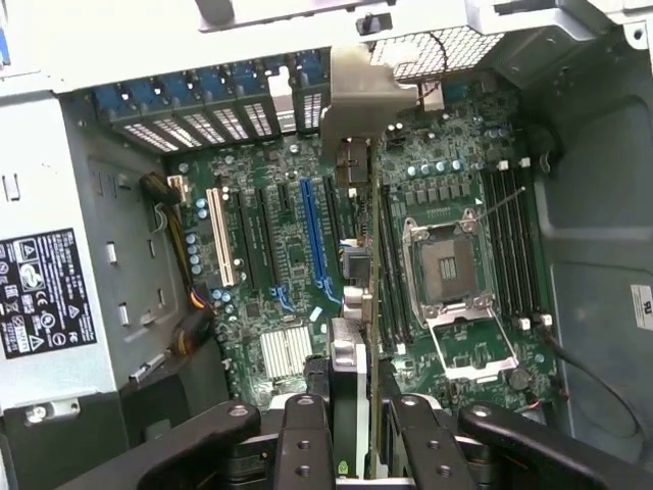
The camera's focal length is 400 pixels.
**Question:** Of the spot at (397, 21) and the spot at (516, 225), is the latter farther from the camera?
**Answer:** Yes.

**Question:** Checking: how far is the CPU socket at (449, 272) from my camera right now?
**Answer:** 36.9 cm.

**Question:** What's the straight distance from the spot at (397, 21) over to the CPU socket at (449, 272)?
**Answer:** 22.4 cm.

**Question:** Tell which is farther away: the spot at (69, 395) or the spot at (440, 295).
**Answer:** The spot at (440, 295).

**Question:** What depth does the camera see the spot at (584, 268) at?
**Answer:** 32.2 cm.

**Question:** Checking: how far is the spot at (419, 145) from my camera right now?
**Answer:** 36.5 cm.

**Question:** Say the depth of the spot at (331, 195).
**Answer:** 35.6 cm.

